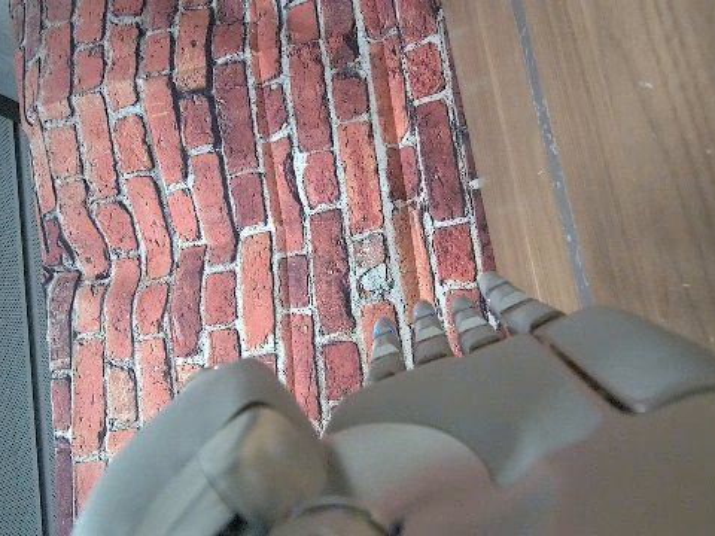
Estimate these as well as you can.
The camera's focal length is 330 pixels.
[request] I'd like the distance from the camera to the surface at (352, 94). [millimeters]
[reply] 583 mm
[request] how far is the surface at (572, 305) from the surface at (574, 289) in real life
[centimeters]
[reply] 1.6 cm
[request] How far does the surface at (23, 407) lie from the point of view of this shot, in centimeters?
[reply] 124.6 cm
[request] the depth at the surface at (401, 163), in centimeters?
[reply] 55.4 cm
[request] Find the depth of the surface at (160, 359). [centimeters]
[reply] 61.4 cm
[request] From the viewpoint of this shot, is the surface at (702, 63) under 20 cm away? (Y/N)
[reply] Y
